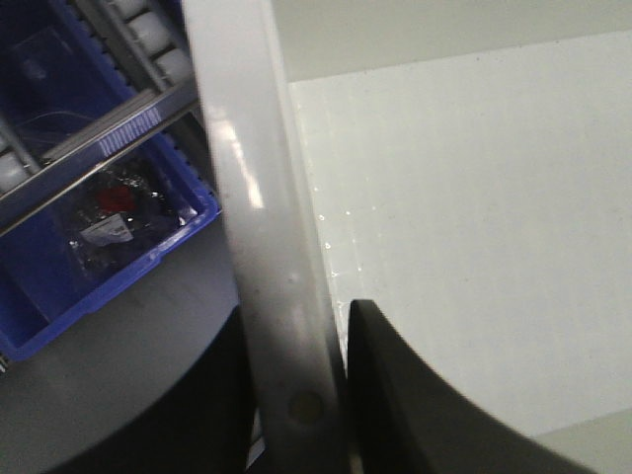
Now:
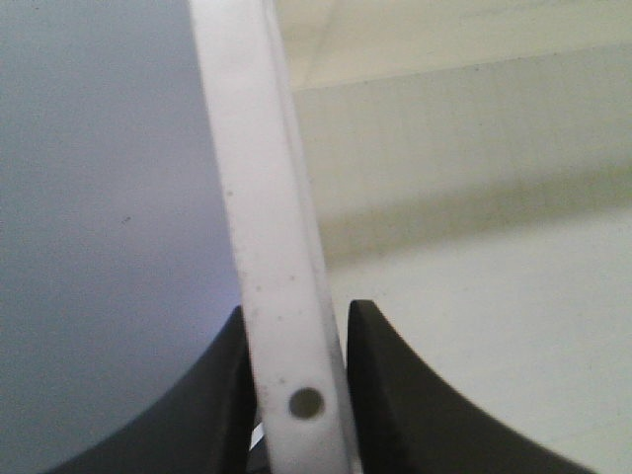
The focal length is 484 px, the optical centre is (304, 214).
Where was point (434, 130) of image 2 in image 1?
[443, 124]
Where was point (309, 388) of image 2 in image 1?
moved
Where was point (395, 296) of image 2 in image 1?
[403, 303]
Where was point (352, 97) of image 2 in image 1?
[355, 89]
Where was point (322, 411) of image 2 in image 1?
moved
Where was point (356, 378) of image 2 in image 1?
on the gripper
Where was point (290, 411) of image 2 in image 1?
moved
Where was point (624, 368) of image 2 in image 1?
out of view
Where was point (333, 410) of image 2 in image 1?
moved
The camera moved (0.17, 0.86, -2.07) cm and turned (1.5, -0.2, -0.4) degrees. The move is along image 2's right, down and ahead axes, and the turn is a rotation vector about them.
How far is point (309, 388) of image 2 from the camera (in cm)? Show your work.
Match in image 1: it moved, so can't triangulate
Depth by eye ~ 8.3 cm
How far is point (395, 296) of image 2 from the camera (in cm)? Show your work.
Match in image 1: (403, 303)
Lens distortion: small
Corrected for the turn = (403, 303) rotated by (-1.5, 0.2, 0.4) degrees = (405, 317)
Parallax in y = 317 - 296 = 21 px
Pixels from centre = 317 - 214 = 103 px
Depth = (focal length * move down - pixels from centre * move ahead) / parallax = (484 * 0.86 - 103 * (-2.07)) / 21 = (416.24 - (-213.21)) / 21 = 629.45 / 21 = 30.0 cm
